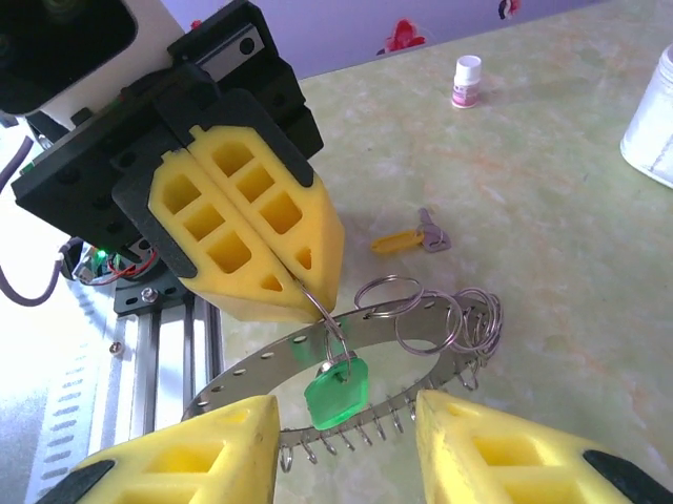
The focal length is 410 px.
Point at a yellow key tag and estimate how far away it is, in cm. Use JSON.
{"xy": [391, 244], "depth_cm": 36.5}
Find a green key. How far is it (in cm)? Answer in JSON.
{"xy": [334, 398], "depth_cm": 12.8}
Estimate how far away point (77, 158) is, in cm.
12.5
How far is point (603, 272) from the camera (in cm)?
32.2
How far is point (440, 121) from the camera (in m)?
0.467
